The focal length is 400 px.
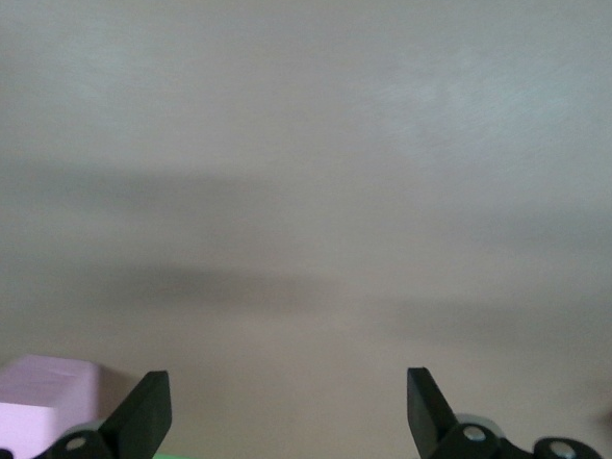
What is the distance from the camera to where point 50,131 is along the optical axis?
0.31m

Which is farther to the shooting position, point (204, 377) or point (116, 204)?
point (204, 377)

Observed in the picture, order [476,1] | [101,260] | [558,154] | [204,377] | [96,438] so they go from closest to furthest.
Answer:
[96,438] → [476,1] → [558,154] → [101,260] → [204,377]

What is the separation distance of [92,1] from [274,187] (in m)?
0.19

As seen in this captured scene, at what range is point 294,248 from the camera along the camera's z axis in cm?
32.6

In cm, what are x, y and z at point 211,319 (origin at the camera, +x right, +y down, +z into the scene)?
(-7.9, 7.5, 34.1)

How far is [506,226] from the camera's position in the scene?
0.32 meters

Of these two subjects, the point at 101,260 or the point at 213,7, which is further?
the point at 101,260

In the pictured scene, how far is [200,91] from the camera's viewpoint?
30.1cm

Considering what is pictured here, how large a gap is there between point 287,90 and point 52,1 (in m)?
0.18

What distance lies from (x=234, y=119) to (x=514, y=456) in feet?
0.89

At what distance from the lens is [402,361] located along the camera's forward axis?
0.35 metres

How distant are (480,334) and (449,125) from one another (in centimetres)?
17.8

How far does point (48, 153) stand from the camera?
31.4 centimetres

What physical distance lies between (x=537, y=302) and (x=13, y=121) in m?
0.44

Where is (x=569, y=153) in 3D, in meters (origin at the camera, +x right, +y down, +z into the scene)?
(0.205, -0.059, 0.305)

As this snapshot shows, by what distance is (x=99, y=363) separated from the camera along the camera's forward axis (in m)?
0.35

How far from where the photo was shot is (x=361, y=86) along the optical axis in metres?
0.30

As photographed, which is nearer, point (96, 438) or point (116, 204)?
point (96, 438)

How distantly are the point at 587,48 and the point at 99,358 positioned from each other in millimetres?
463

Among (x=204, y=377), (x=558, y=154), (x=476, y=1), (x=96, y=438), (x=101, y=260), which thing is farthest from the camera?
(x=204, y=377)

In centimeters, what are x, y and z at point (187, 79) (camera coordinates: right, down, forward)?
(-8.8, -11.2, 30.0)

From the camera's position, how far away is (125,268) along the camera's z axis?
1.090 feet
